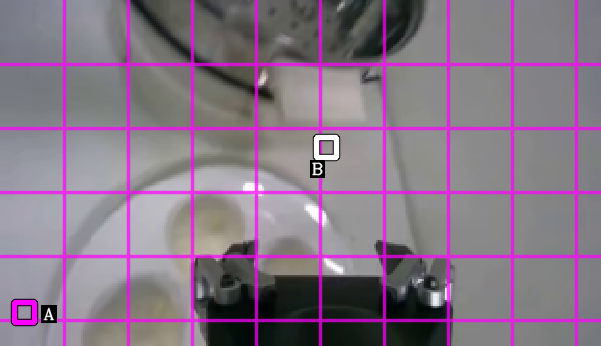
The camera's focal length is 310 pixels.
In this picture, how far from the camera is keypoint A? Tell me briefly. Seen from the camera, keypoint A lies at a depth of 268 mm.
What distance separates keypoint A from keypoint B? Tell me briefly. Straight-line distance, keypoint A to keypoint B: 360 mm.
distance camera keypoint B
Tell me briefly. Keypoint B sits 436 mm from the camera.
